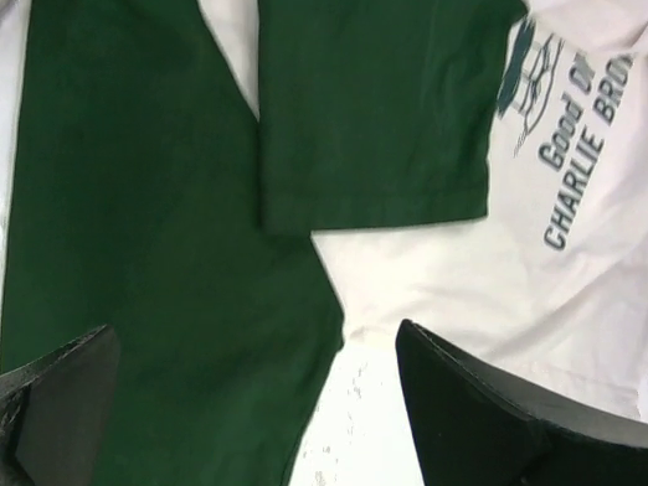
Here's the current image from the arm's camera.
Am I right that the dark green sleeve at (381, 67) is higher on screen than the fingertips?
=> Yes.
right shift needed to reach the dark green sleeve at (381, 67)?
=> Yes.
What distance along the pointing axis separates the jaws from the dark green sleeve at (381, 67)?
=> I'd say 218 mm.
